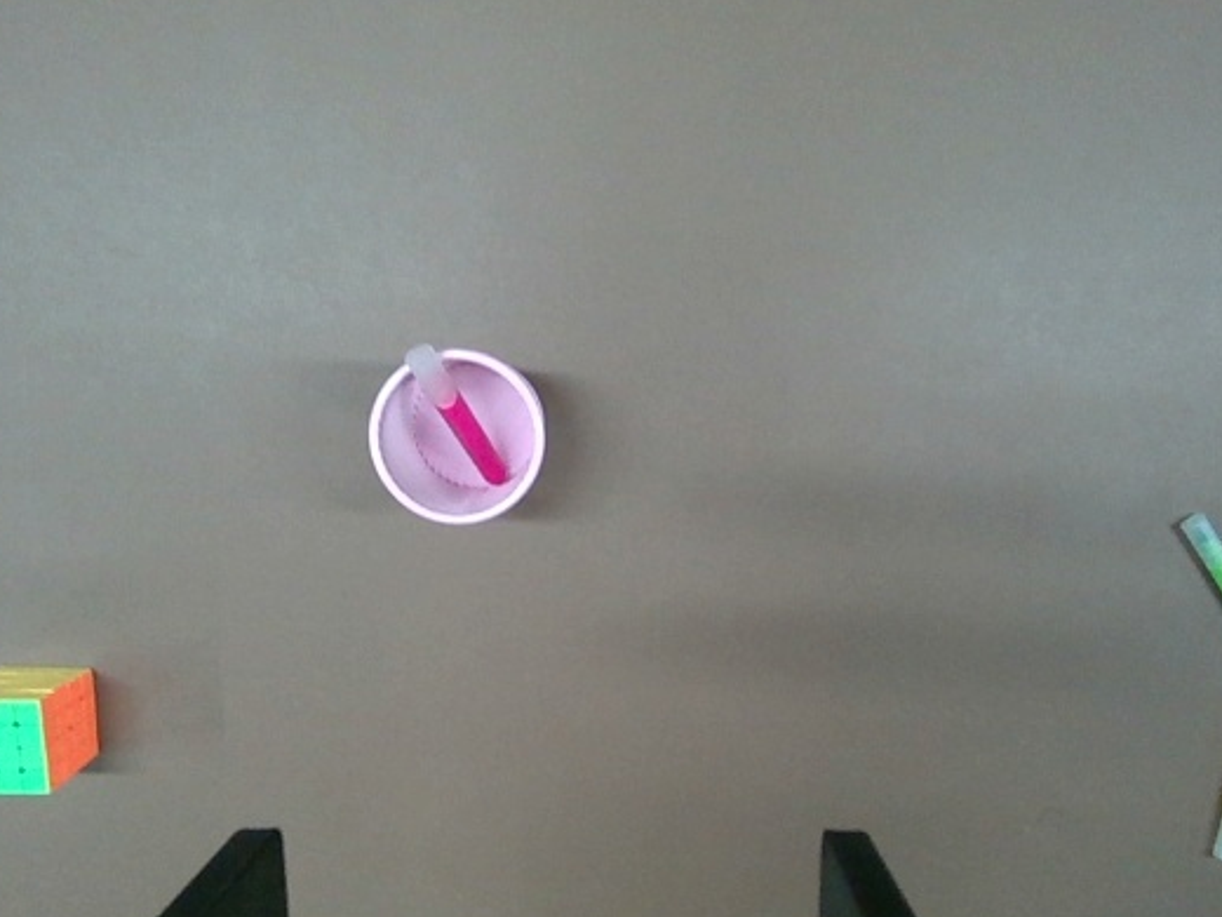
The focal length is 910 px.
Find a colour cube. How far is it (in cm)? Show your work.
Location: (17, 732)
Edge pixels: (18, 666), (18, 795)
Size in pixels = 795 - 666 = 129 px
Real size ≈ 8.2 cm
Distance from the camera = focal length · real size / size in pixels = 910 · 8.2 / 129 = 57.8 cm
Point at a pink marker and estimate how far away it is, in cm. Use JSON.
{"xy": [471, 436], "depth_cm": 48.6}
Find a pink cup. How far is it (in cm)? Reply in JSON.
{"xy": [407, 466], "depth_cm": 52.1}
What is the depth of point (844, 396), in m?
0.572
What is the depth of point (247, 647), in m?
0.588
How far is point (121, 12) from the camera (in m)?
0.515
